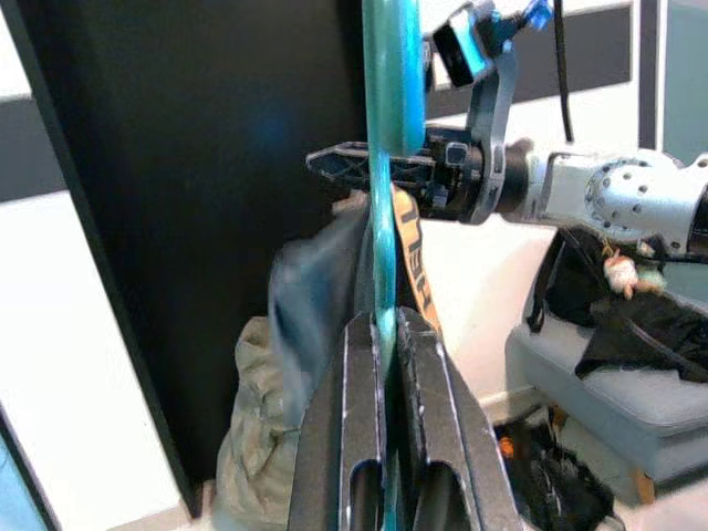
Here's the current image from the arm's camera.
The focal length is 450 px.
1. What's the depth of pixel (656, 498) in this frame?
111.0cm
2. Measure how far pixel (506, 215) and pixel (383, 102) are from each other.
26.6cm
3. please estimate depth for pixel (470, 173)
29.6cm
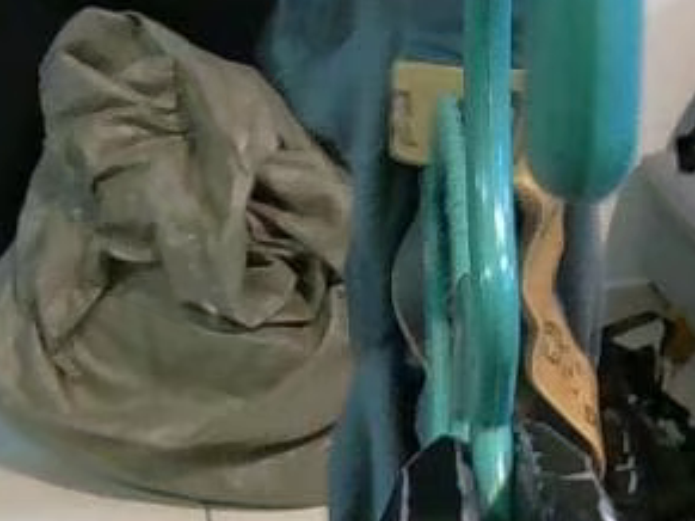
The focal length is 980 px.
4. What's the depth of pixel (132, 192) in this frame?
105.1cm
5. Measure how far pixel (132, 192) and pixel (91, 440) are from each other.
28.6cm
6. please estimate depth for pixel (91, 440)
110.6cm
